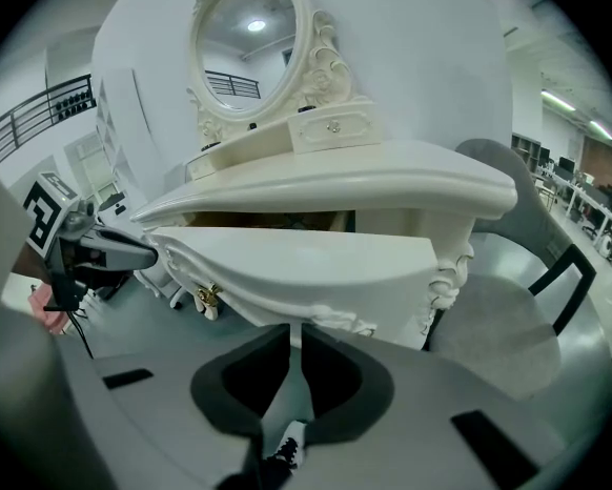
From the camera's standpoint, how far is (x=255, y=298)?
11.1 cm

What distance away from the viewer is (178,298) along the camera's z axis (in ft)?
3.15

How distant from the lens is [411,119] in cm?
33.4

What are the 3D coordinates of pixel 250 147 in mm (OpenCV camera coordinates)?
(-191, -346, 493)

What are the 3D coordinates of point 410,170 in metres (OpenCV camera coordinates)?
(0.075, -0.053, 0.097)

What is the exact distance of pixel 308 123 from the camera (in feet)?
0.83

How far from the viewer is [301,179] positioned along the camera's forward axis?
121mm

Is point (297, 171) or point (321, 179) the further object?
point (297, 171)

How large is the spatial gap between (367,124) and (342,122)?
46 millimetres

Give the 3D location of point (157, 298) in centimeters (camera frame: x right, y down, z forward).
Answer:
(-136.6, 48.9, 107.7)

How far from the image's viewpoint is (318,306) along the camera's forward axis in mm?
99

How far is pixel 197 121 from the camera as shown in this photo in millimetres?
513

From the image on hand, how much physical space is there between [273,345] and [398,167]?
0.14 metres

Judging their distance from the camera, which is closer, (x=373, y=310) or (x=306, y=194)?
(x=373, y=310)

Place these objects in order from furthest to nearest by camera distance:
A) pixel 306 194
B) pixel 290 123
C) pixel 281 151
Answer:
1. pixel 281 151
2. pixel 290 123
3. pixel 306 194

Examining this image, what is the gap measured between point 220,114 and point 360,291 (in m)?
0.76

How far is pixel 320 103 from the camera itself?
375 millimetres

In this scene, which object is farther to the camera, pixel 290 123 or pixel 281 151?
pixel 281 151

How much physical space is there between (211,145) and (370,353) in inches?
29.05

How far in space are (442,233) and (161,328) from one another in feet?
5.16

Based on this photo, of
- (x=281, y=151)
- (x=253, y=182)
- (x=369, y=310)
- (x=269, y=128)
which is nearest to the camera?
(x=369, y=310)

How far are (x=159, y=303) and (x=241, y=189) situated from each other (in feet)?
5.29

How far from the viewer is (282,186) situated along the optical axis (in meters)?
0.13
